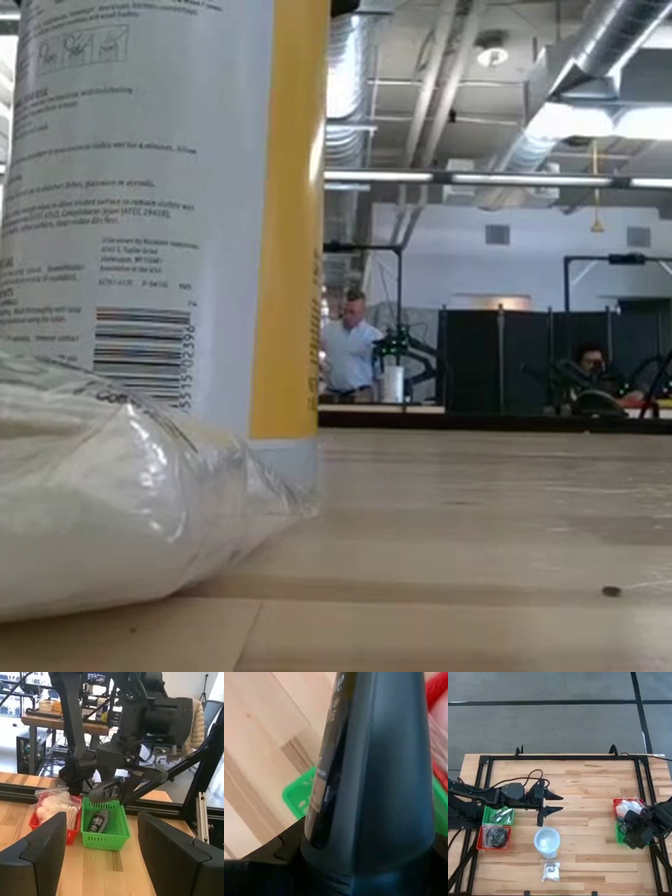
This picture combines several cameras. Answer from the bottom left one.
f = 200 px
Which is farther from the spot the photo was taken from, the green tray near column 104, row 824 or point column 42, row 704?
Point column 42, row 704.
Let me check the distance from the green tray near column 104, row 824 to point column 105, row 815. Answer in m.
Roughly 0.03 m.
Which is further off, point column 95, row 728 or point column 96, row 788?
Point column 95, row 728.
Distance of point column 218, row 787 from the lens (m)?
Roughly 3.19 m.
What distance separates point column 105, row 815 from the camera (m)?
Roughly 0.52 m.
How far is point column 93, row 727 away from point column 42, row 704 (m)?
Roughly 0.65 m.
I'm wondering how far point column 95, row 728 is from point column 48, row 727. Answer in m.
Roughly 0.42 m.
